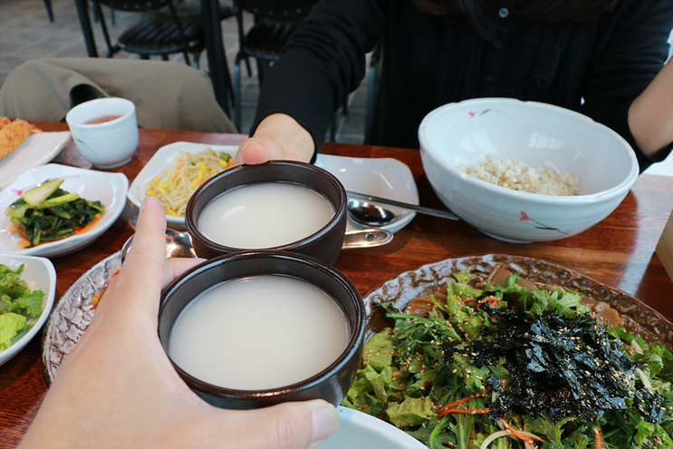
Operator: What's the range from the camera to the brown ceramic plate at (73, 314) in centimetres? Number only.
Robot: 34.8
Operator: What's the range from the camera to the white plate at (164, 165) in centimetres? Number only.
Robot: 52.9
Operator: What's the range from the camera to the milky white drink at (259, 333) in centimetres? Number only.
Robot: 24.6
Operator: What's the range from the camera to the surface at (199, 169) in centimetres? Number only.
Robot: 50.1
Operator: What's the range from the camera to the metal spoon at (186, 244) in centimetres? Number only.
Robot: 37.9
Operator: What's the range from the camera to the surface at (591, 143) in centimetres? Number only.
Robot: 45.9
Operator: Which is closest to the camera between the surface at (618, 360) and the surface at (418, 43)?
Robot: surface at (618, 360)
